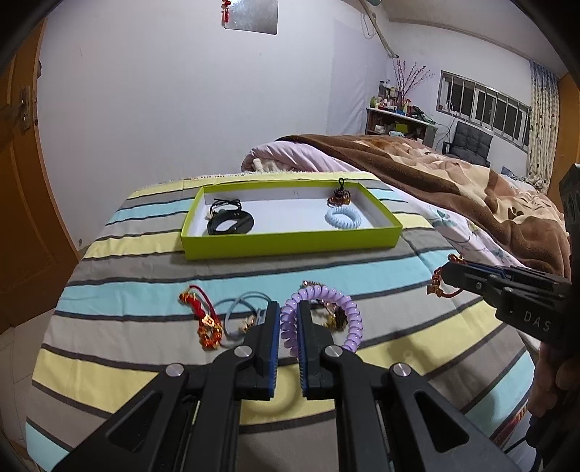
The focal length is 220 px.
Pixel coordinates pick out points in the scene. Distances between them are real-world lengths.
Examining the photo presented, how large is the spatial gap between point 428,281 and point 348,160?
55.2 cm

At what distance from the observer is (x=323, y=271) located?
24.6 centimetres

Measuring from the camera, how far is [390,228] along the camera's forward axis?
26.5 cm

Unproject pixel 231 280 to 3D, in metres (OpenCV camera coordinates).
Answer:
(-0.058, 0.032, 0.228)

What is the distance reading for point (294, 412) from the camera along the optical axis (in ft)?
0.42

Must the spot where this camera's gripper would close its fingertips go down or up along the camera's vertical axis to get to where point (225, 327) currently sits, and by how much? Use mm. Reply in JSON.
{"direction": "down", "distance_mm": 34}

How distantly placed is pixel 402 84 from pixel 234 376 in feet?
9.72

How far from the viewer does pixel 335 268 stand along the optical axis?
0.819 feet

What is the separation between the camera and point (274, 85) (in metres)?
1.22

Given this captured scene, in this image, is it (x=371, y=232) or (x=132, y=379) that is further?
(x=371, y=232)

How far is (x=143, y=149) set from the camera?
0.93m

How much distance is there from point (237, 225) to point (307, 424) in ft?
0.75

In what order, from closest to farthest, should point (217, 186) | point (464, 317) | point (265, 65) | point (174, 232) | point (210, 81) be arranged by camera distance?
point (464, 317), point (174, 232), point (217, 186), point (210, 81), point (265, 65)

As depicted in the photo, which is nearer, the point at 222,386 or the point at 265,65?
the point at 222,386

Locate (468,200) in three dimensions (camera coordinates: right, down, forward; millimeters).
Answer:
(607, -163, 551)

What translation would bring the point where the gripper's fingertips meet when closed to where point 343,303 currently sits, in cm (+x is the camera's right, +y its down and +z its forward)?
(3.5, -0.2, 0.1)

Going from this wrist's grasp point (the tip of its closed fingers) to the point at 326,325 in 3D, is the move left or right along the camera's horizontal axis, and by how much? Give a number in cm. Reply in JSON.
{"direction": "right", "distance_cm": 3.5}

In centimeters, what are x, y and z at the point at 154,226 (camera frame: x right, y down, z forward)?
(-20.6, -3.6, 30.3)

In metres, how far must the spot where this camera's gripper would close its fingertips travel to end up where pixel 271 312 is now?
0.03

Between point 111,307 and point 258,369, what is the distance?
213 mm

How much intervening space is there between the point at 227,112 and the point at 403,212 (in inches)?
48.67

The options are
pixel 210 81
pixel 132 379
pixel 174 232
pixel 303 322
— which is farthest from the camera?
pixel 210 81

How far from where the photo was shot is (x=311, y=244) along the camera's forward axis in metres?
0.26

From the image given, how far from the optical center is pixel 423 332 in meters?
0.18

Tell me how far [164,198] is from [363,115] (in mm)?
2346

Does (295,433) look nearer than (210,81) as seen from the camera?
Yes

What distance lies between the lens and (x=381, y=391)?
60 mm
